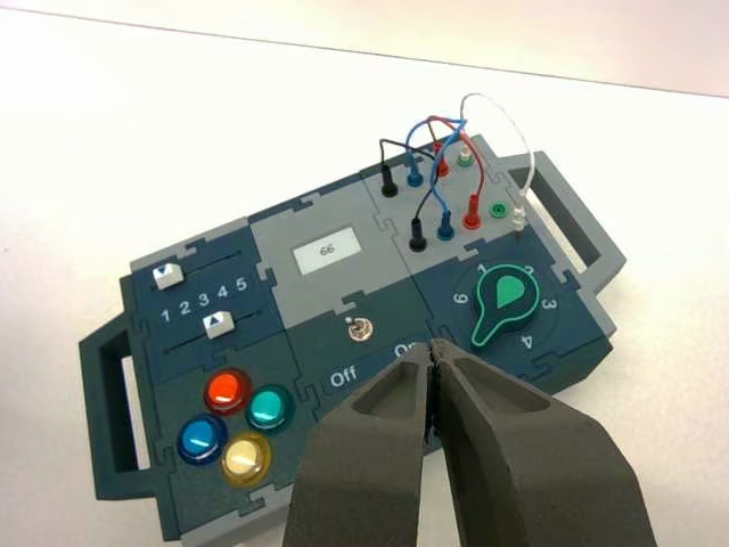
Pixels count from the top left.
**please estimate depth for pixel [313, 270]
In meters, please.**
That's 0.373 m.

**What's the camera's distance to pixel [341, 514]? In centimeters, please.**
The camera is 7.0 cm from pixel [341, 514].

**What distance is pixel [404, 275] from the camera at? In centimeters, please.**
Maybe 35.8 cm.

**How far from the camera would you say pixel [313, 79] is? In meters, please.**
Estimated at 0.575 m.

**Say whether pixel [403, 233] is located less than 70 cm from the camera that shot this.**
yes

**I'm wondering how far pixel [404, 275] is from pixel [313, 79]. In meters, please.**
Close to 0.329 m.

